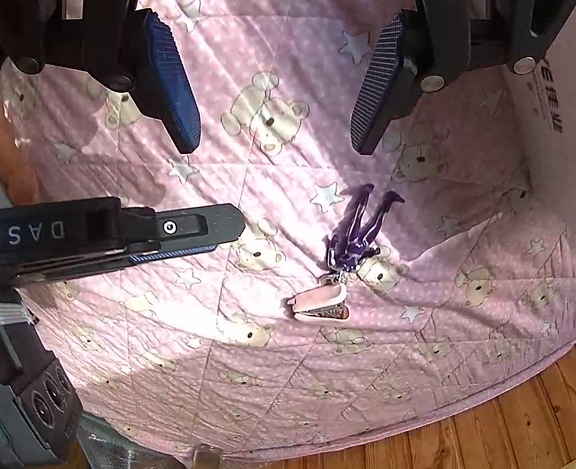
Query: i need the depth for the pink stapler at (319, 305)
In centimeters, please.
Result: 33.2 cm.
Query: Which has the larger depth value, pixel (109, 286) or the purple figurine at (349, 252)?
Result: Pixel (109, 286).
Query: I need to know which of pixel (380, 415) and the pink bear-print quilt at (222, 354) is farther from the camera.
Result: Pixel (380, 415).
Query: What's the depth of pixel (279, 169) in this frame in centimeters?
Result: 26.9 cm.
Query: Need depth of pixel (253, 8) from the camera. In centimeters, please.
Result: 19.8 cm.
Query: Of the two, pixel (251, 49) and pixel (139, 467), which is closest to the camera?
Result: Pixel (251, 49).
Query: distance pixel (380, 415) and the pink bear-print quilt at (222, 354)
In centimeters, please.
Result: 30.4 cm.
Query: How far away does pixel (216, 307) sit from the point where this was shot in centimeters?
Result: 35.8 cm.
